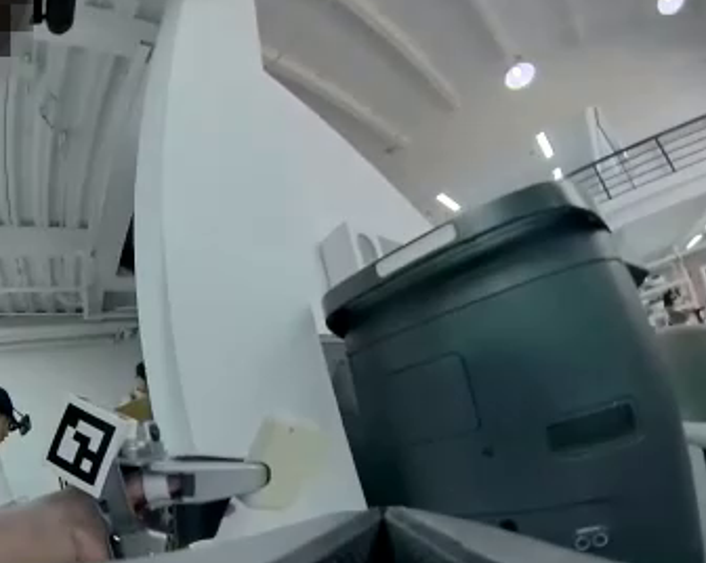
estimated depth of point 471,164 ... 5.67 meters
point 583,549 vs point 446,127 closest ... point 583,549
depth reading for point 347,127 ... 5.25 meters
d(point 372,139, point 335,101) ... 1.01 meters
point 471,164 to point 377,91 dist ... 2.16 meters
